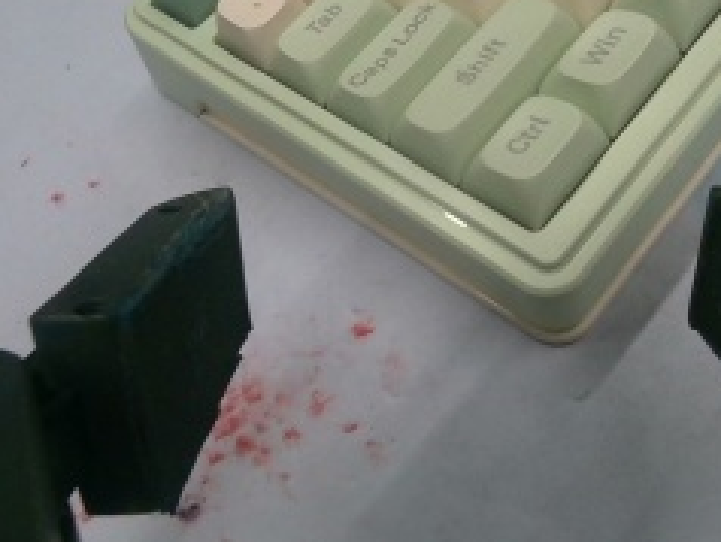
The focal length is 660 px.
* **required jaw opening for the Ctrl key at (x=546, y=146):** 0.9 inches
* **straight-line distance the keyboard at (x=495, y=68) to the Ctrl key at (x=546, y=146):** 0.8 inches
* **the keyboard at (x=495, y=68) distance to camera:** 4.9 inches
